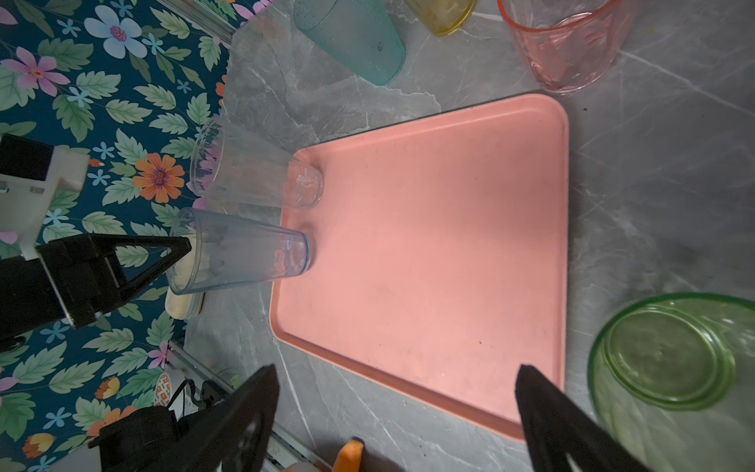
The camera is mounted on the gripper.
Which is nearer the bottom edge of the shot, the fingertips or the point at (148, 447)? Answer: the point at (148, 447)
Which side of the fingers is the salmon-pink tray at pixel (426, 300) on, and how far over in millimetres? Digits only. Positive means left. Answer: -37
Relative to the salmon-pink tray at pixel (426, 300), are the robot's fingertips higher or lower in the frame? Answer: lower
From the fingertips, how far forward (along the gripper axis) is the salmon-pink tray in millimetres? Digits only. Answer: 153
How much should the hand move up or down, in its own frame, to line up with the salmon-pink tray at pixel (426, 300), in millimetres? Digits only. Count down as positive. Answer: 96
